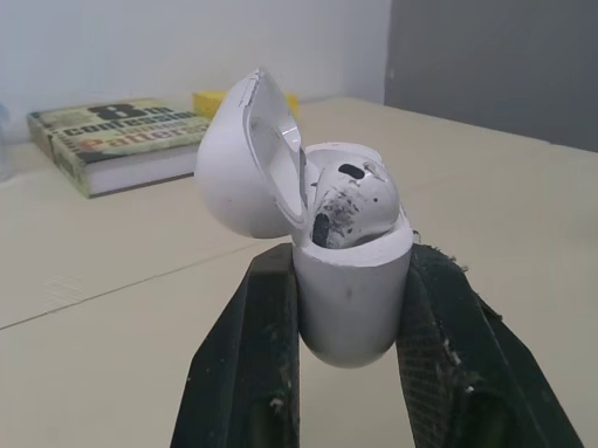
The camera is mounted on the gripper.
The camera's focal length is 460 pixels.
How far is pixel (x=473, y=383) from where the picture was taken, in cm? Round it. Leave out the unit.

6

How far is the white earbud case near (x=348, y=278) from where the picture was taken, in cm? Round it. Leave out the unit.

7

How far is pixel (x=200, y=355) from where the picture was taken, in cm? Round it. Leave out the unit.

7

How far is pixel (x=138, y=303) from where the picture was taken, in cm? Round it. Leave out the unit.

26

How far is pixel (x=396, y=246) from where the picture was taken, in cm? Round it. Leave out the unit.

7

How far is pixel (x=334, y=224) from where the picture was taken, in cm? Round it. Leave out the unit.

7

